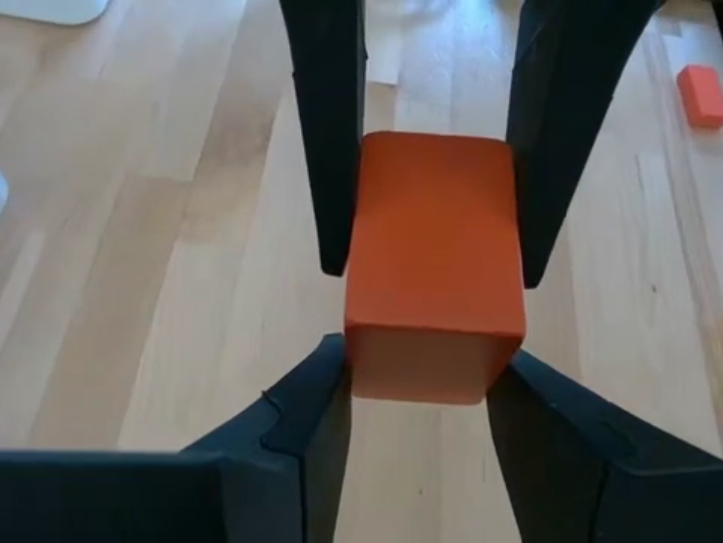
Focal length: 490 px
Q1. Does point 439,29 appear closer to the camera than point 204,106 in this picture? Yes or no?
A1. no

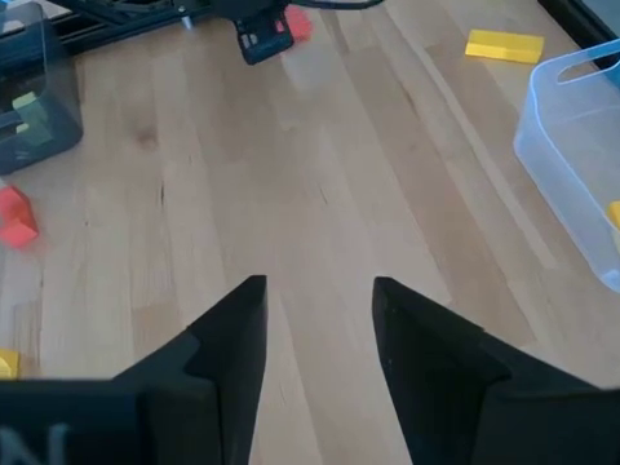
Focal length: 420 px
Q2. Does point 543,231 appear closer to the camera than point 416,357 in this picture? Yes or no?
A2. no

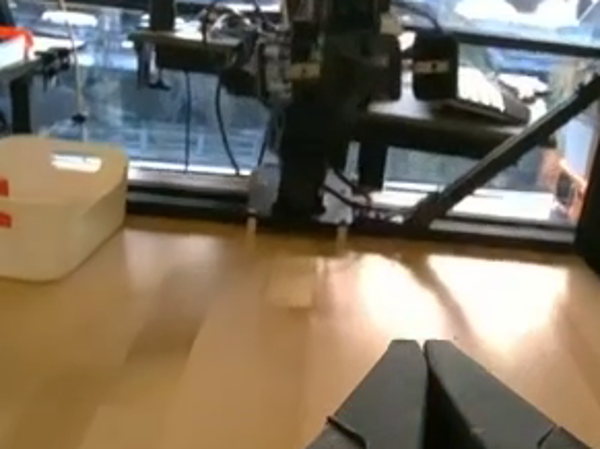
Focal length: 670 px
Q3. Does point 93,254 appear closer to the camera than point 174,44 in this picture? Yes or no?
A3. yes

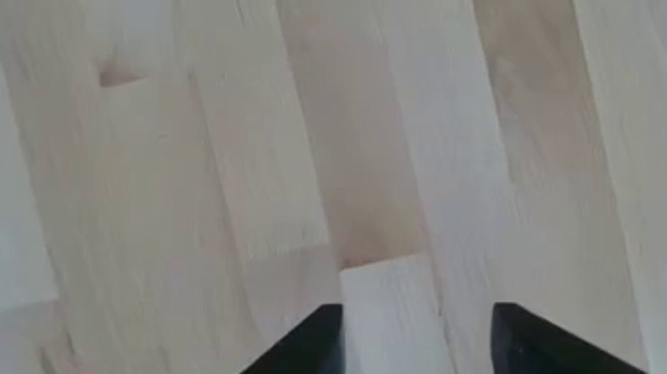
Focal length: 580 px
Q4. Does point 549,6 appear closer to the camera than point 579,349 in this picture? Yes or no?
A4. no

